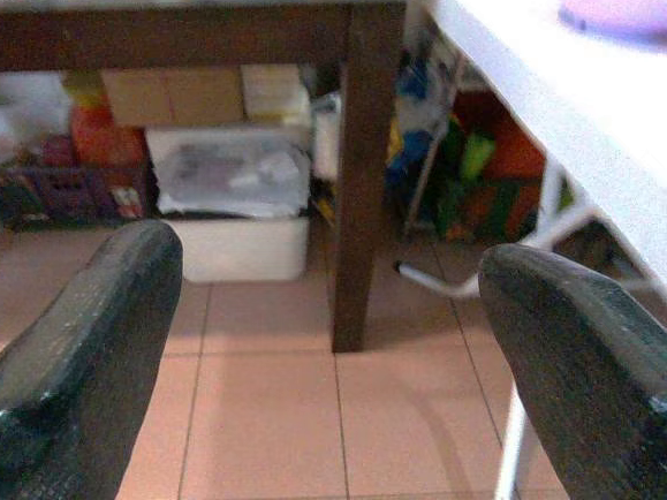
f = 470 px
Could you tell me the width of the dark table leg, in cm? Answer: 6.2 cm
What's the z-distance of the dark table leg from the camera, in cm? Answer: 53.7 cm
